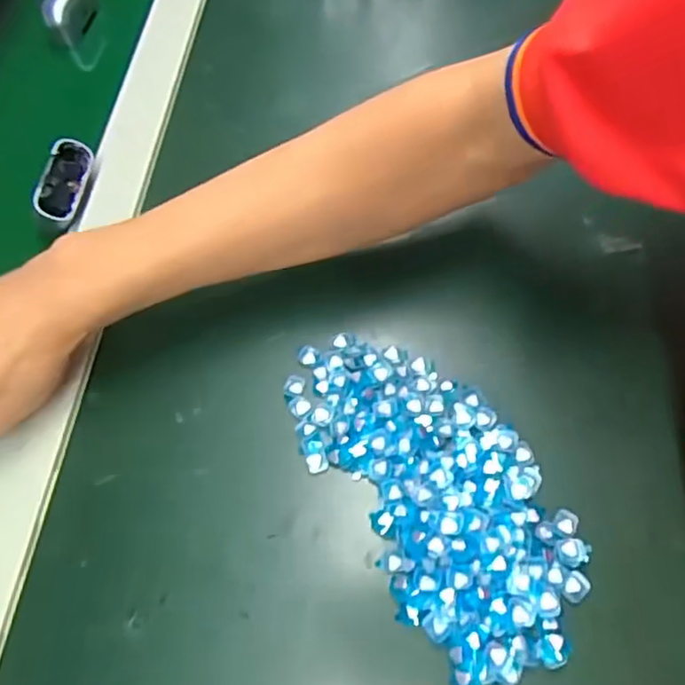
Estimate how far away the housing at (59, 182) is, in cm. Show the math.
Edge pixels: (79, 141), (47, 220)
Physical size ≈ 5.5 cm
Apparent size = √((79 - 47)² + (220 - 141)²) = 85 px
Focal length ≈ 610 px
Depth = focal length × physical size / apparent size = 610 × 5.5 / 85 = 39.5 cm
